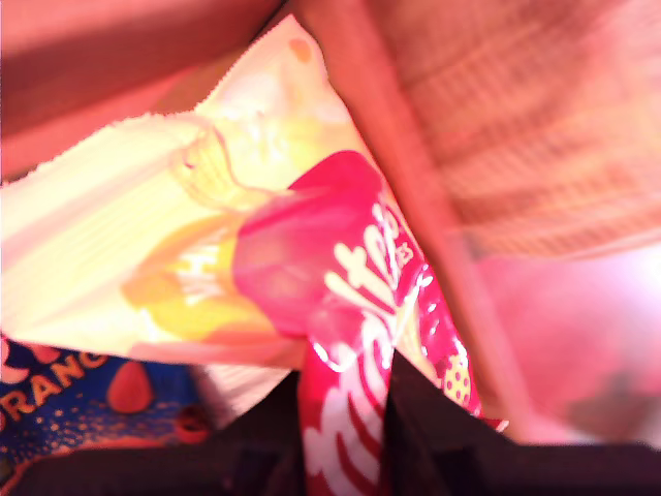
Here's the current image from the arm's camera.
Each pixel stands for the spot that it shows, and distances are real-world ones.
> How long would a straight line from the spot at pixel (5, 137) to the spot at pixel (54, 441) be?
The 3D distance between the spot at pixel (5, 137) and the spot at pixel (54, 441) comes to 0.099 m.
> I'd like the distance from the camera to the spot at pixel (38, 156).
The spot at pixel (38, 156) has a depth from the camera of 0.160 m.
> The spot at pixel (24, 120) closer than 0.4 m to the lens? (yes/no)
yes
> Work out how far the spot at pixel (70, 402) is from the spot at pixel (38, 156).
The segment joining the spot at pixel (70, 402) and the spot at pixel (38, 156) has a length of 0.083 m.
